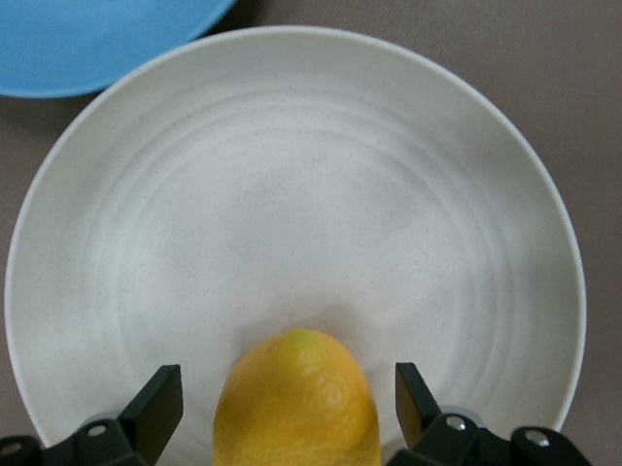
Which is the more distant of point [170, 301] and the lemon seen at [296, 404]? That's point [170, 301].
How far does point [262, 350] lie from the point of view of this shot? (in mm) Close to 141 mm.
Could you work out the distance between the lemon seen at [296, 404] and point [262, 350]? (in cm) My estimate is 2.5 cm.
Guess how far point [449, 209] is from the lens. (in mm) Around 159 mm.
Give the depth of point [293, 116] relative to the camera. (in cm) Maybe 15.8 cm.
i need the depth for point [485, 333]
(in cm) Somewhere near 16.1 cm.
